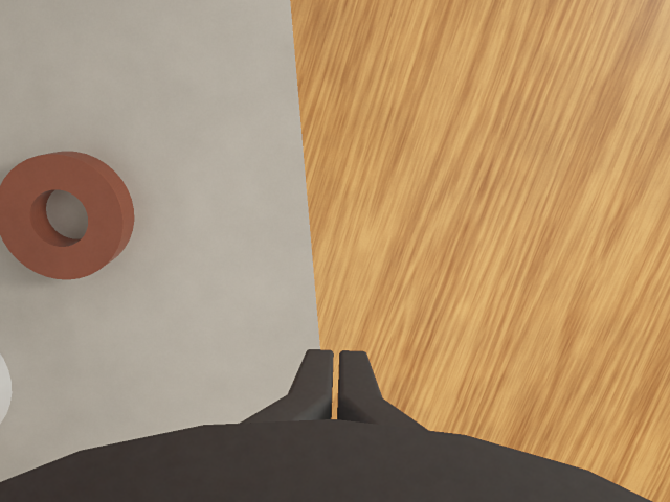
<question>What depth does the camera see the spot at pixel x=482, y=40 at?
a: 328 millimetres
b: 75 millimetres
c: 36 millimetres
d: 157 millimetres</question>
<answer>a</answer>
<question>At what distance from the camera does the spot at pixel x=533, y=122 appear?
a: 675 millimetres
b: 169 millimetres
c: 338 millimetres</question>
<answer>c</answer>
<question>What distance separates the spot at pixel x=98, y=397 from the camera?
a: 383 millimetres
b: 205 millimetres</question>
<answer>a</answer>
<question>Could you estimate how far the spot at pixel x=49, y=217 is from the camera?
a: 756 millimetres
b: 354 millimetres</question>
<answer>b</answer>
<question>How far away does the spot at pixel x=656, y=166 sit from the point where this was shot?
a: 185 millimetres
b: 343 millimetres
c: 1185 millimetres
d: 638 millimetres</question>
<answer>b</answer>
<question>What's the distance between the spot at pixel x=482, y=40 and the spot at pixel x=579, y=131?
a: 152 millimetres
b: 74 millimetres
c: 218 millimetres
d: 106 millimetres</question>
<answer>b</answer>
